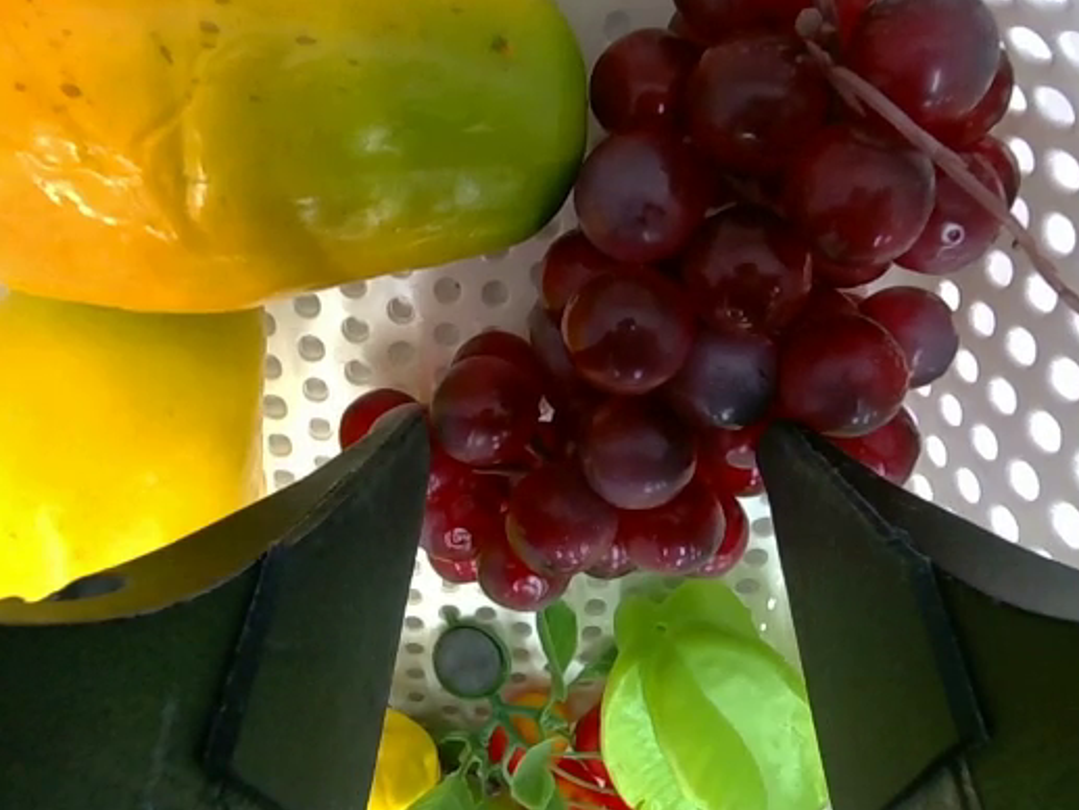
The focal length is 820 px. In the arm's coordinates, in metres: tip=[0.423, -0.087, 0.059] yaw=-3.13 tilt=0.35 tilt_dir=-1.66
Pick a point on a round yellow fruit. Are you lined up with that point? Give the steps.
Round yellow fruit: pixel (101, 431)
Where the gripper would land: (602, 438)
Offset right in the picture ≈ -0.087 m
Offset up in the picture ≈ 0.006 m
Picture right, in the arm's axes = (cos(yaw), sin(yaw)) = (cos(-3.13), sin(-3.13)) = (-1.000, -0.012)
Picture up, in the arm's axes = (-sin(yaw), cos(yaw)) = (0.012, -1.000)
Move = offset right × picture right + offset up × picture up = -0.087 × (-1.000, -0.012) + 0.006 × (0.012, -1.000) = (0.087, -0.005) m
Target = tip + move = (0.423, -0.087) + (0.087, -0.005) = (0.510, -0.092) m
Length of the move = √(0.087² + (-0.005)²) = 0.087 m
Lined up (within 0.02 m)? 0.087 ≥ 0.02, so no
